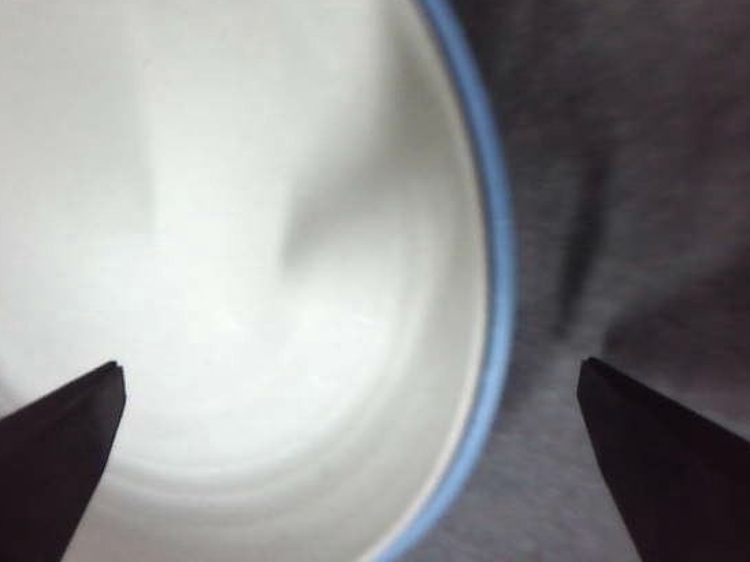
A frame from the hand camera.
> How far forward until the jaws are level with the white plate near x=190, y=164?
2.3in
> The gripper must shift which way to line up with the white plate near x=190, y=164, left or right?
left
> In the robot's wrist image, does the tool tip move up or down to aim at the white plate near x=190, y=164?
up
